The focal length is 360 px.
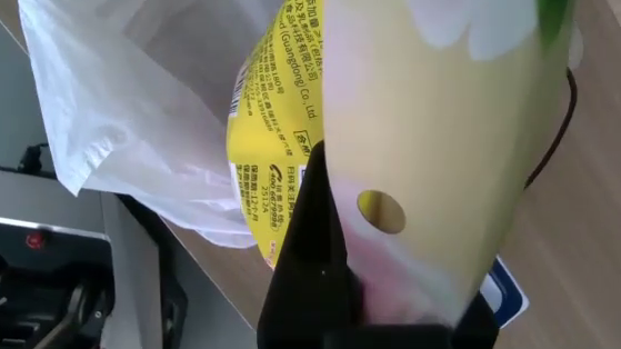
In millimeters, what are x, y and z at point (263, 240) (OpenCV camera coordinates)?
(-19, 26, 144)

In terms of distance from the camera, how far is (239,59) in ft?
0.93

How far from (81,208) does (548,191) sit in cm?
79.6

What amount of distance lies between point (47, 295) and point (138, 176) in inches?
29.56

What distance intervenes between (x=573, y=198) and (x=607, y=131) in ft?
0.25

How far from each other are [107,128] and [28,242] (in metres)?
0.71

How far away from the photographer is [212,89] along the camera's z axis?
277mm

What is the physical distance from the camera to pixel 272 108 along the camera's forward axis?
123 millimetres

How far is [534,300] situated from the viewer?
34.1 centimetres

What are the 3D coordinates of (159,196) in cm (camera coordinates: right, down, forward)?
(-9.3, 1.3, 22.6)

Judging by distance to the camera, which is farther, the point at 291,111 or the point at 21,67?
the point at 21,67

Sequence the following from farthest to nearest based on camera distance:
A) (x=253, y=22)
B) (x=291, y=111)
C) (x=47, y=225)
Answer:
(x=47, y=225)
(x=253, y=22)
(x=291, y=111)

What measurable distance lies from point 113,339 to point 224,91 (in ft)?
2.60

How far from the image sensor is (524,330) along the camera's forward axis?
0.34 meters

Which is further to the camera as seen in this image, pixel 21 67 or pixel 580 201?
pixel 21 67

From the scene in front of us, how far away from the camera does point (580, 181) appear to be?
34.7 centimetres

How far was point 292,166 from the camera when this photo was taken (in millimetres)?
127

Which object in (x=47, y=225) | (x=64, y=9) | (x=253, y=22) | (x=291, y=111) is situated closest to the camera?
(x=291, y=111)

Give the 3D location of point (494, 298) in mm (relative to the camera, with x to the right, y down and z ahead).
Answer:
(140, 94, 272)

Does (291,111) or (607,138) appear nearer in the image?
(291,111)

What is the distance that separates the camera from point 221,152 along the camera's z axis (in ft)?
0.80

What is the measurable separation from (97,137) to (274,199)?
0.12 metres

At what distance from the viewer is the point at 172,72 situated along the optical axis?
0.891 ft
